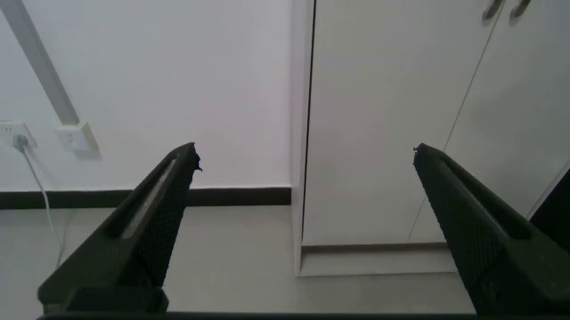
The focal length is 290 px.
Work out how far pixel (409, 86) is from the camera's viewpoint.
[1] 710 millimetres
[2] 1087 millimetres
[3] 464 millimetres
[4] 303 millimetres
-> 3
distance camera pixel (199, 35)
[1] 1151 millimetres
[2] 676 millimetres
-> 2
Tell me how far it is between pixel (409, 86) and pixel (273, 287).
[1] 273 millimetres
[2] 591 millimetres
-> 2
Depth of pixel (442, 44) from the viewer?
[1] 426 millimetres
[2] 228 millimetres
-> 1
Depth of pixel (273, 287) from the viewer?
[1] 764 millimetres
[2] 421 millimetres
[3] 231 millimetres
[4] 1389 millimetres
-> 1
How far off is pixel (393, 61) from whoever took this picture?
[1] 220 millimetres
[2] 310 millimetres
[3] 438 millimetres
-> 3
